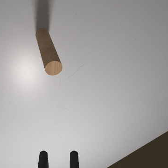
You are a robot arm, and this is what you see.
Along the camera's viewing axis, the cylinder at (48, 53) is twenty-one centimetres out.
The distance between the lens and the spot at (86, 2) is twenty-five centimetres.
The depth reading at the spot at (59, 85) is thirty-four centimetres.
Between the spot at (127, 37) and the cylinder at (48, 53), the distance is seventeen centimetres.
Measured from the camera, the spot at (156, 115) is fifty-four centimetres away.
